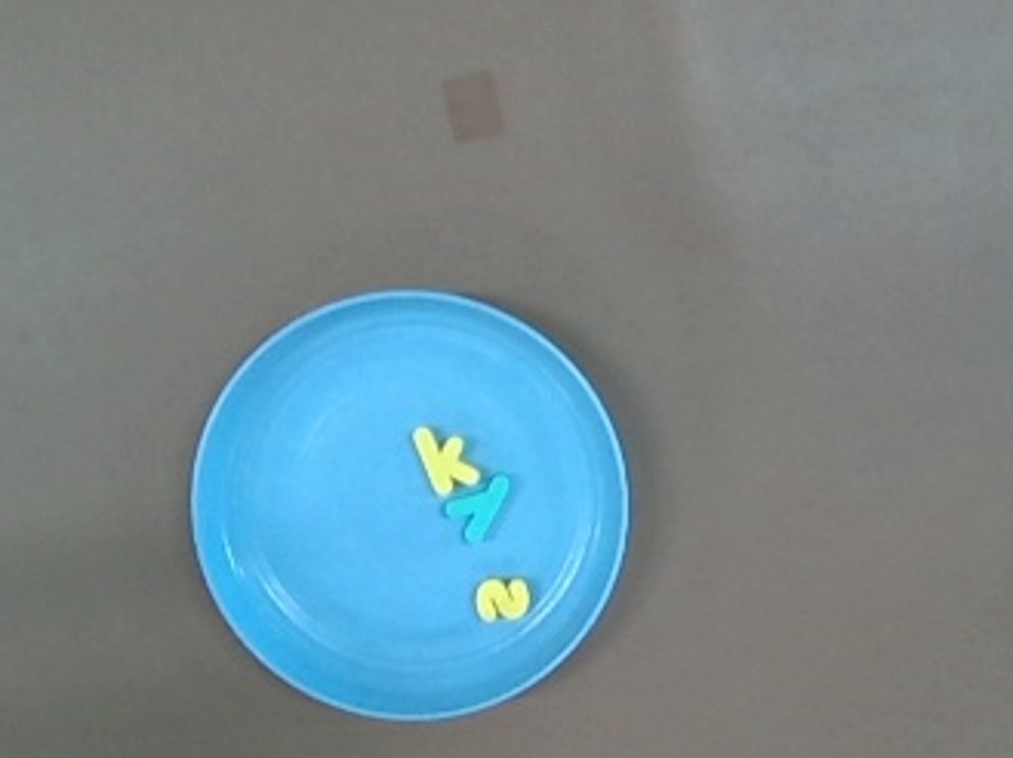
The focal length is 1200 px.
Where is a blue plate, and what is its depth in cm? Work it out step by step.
Location: (352, 574)
Edges: (192, 506), (626, 506)
Size in the image = 626 - 192 = 434 px
Real size ~ 19.8 cm
Depth = focal length * real size / size in the image = 1200 * 19.8 / 434 = 54.7 cm
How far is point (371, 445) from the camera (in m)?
0.558
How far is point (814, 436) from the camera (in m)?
0.569
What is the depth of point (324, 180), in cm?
54.9
